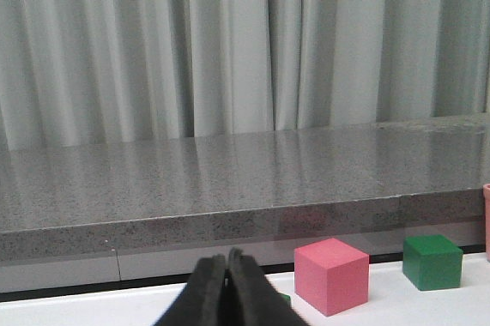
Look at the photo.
Input: Would pulling the green cube located at [432, 263] toward the red cube located at [332, 269] mean dragging it to the right in the image?
Output: No
Input: In this photo, which edge of the green cube located at [432, 263] faces toward the red cube located at [332, 269]: right or left?
Output: Left
